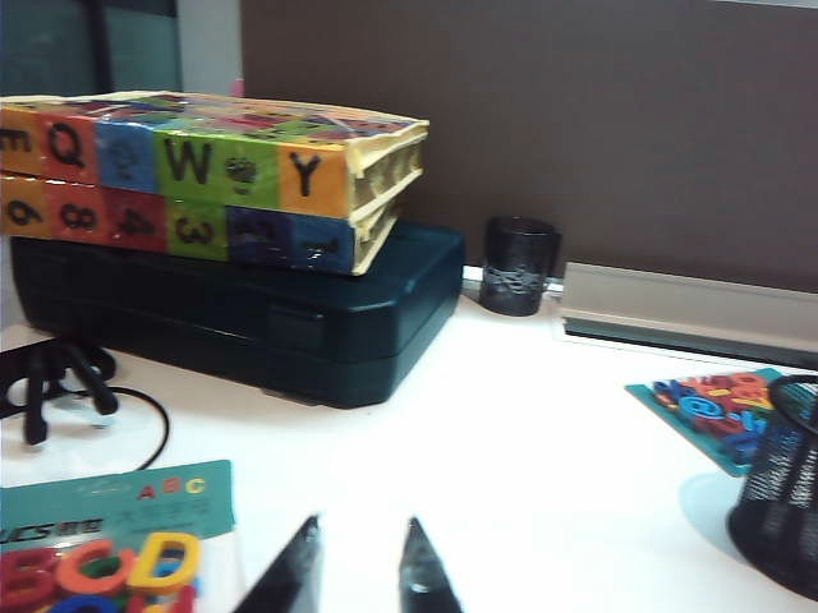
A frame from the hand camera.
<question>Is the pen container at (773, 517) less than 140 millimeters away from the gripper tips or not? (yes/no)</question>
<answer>No.</answer>
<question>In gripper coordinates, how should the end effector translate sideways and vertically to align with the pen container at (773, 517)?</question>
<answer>Right by 209 millimeters, down by 186 millimeters.</answer>
